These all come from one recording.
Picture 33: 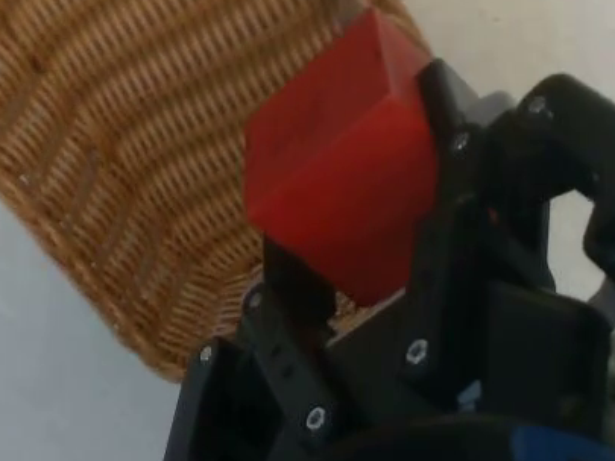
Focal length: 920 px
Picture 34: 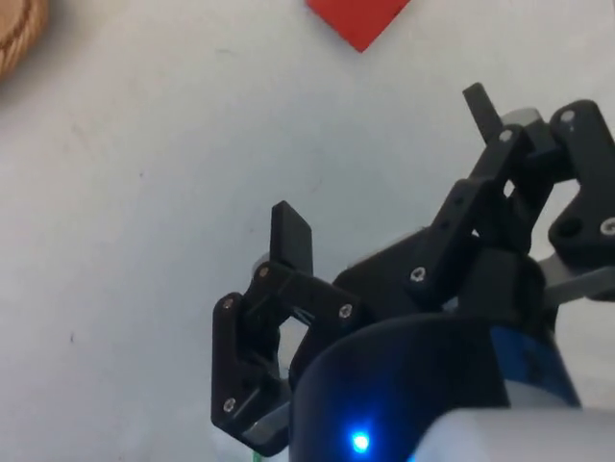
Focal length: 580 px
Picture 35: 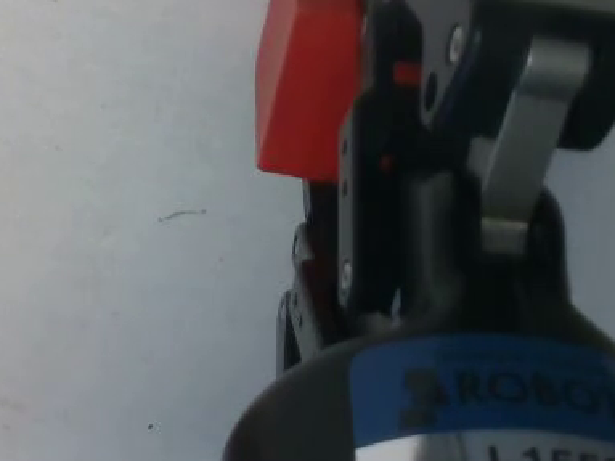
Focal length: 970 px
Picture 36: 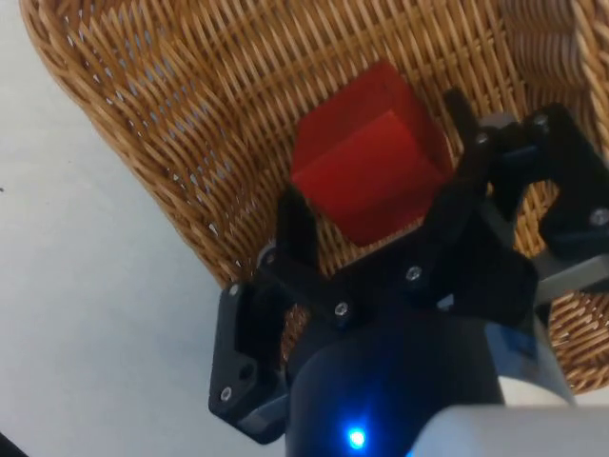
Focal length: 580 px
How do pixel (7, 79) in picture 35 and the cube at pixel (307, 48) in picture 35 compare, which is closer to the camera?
The cube at pixel (307, 48) in picture 35
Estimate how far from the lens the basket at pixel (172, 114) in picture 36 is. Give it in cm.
About 25.3cm
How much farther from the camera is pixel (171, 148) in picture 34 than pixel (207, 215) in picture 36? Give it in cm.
20.2cm
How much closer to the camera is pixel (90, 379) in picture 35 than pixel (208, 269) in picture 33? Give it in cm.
8.6cm
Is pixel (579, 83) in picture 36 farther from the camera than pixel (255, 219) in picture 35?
Nope
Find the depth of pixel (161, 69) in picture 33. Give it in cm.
About 40.9cm
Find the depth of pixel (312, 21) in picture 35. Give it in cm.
About 21.5cm
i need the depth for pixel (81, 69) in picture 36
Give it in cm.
About 22.0cm
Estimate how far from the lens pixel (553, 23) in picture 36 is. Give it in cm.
About 20.5cm
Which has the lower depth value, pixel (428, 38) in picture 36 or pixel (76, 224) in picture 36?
Pixel (428, 38) in picture 36
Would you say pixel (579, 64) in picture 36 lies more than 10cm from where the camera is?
Yep
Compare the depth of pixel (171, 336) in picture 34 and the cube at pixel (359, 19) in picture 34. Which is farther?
Pixel (171, 336) in picture 34
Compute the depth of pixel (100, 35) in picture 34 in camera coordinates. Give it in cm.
About 41.1cm
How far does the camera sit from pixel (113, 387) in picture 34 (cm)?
About 64.2cm
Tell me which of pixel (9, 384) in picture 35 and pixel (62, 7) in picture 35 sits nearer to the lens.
Pixel (62, 7) in picture 35
